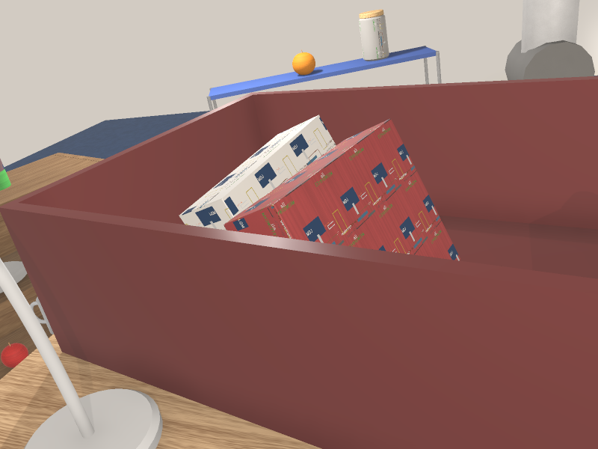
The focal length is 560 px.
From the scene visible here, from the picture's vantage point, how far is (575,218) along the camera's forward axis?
0.626 metres

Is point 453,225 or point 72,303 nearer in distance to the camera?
point 72,303

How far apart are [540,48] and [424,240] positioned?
1.080 ft

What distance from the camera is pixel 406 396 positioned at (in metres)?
0.340

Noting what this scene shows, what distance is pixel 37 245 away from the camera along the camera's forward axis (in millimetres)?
514

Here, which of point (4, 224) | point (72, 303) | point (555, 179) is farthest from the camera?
point (4, 224)

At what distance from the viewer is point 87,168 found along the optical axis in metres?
0.593

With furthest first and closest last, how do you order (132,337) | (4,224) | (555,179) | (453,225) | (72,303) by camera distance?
(4,224) > (453,225) > (555,179) > (72,303) > (132,337)

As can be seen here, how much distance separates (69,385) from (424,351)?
27.4 centimetres

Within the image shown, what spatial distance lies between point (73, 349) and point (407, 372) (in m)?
0.386

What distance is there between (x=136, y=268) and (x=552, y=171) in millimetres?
456

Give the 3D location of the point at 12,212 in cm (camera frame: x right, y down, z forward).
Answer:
(-26.3, -1.1, 51.1)

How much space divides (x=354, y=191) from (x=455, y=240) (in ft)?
0.765

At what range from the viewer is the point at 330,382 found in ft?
1.223

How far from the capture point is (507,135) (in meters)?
0.626

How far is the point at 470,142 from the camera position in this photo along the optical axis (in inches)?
25.69

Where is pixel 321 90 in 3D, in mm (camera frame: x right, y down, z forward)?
(29, -176, 735)

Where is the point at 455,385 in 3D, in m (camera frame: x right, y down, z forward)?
(0.088, 0.091, 0.314)

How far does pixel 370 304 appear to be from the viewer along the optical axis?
0.322 meters

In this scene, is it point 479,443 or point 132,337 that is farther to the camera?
point 132,337

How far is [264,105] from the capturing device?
31.21 inches

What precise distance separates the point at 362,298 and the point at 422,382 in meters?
0.061

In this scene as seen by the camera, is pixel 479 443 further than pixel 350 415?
No
